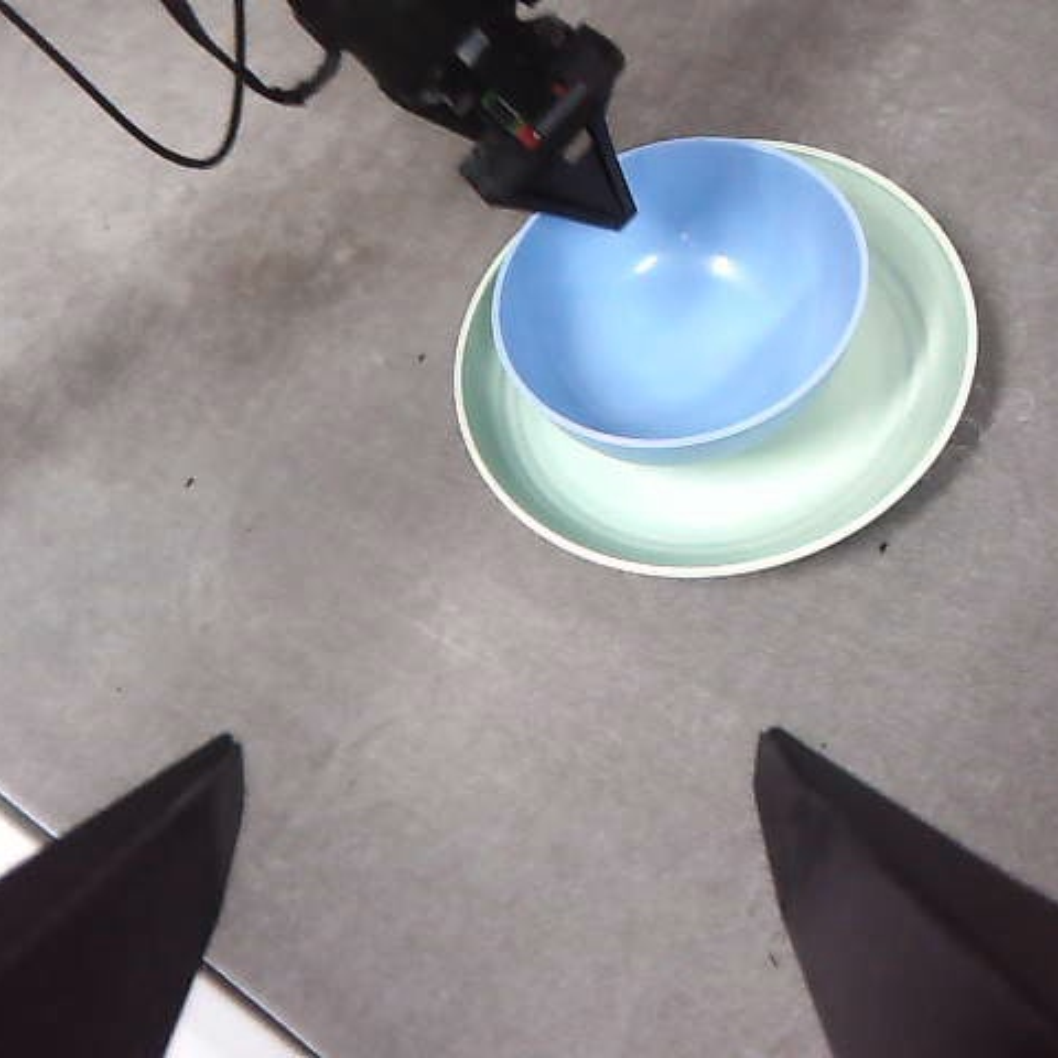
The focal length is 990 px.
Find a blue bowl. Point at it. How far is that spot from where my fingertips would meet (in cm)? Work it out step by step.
Where the fingertips would meet: pixel (506, 764), depth ≈ 12.3 cm
Blue bowl: pixel (664, 336), depth ≈ 42.7 cm
Ahead = object depth - fingertip depth = 42.7 - 12.3 = 30.4 cm
Right of the fingertips ≈ 7.0 cm
Down from the fingertips ≈ -11.1 cm
Straight-line distance = sqrt(ahead^2 + right^2 + down^2) = sqrt(30.4^2 + 7.0^2 + (-11.1)^2) = 33.1 cm
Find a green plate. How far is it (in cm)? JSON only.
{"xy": [768, 505], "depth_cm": 38.2}
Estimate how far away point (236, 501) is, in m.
0.451
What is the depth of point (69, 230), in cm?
55.7
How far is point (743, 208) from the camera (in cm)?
40.4
